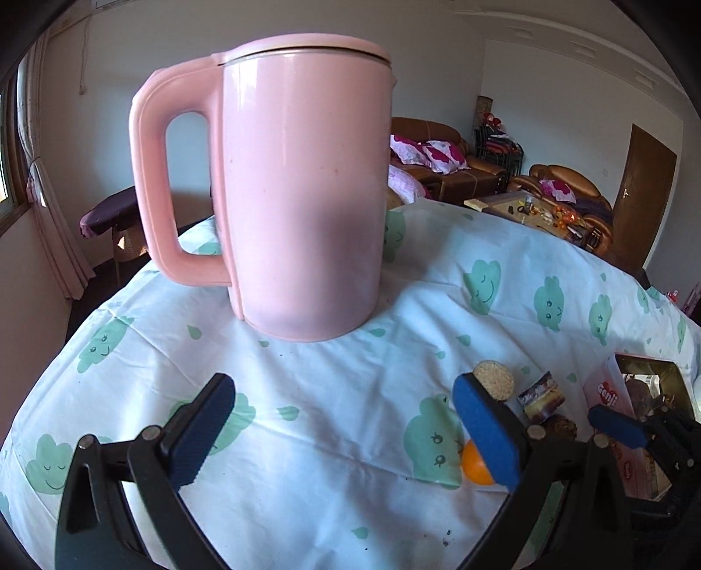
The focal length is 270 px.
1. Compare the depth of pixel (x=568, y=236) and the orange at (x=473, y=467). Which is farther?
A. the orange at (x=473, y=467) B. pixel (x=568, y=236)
B. pixel (x=568, y=236)
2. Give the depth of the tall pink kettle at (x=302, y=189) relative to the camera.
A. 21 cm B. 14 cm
B. 14 cm
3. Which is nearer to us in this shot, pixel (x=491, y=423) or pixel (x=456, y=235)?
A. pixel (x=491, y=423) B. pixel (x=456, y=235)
A. pixel (x=491, y=423)
